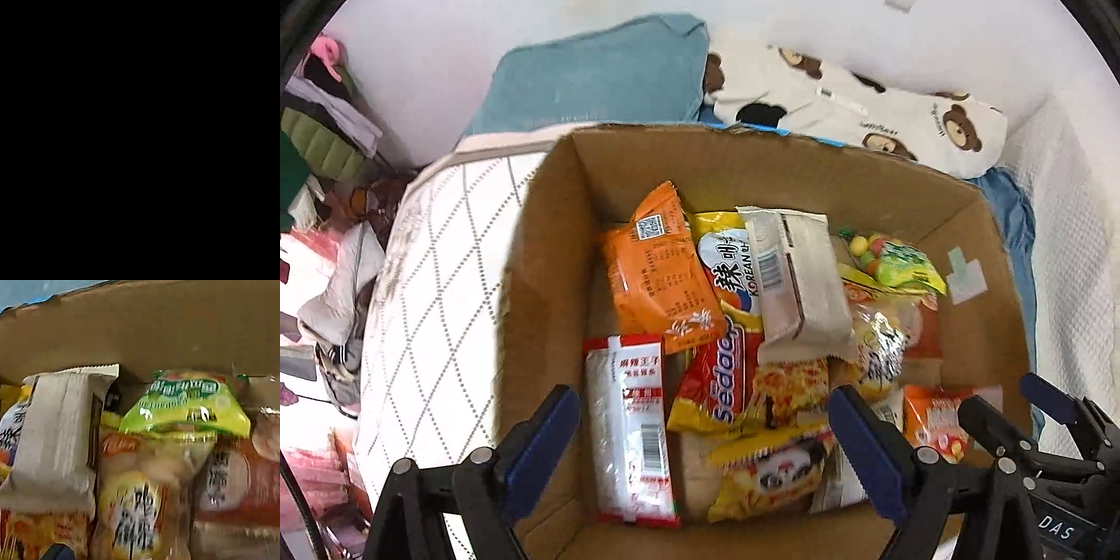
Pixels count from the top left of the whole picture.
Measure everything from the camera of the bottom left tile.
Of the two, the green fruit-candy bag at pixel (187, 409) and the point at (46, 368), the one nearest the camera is the green fruit-candy bag at pixel (187, 409).
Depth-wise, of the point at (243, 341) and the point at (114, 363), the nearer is the point at (243, 341).
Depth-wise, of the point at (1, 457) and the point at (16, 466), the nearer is the point at (16, 466).
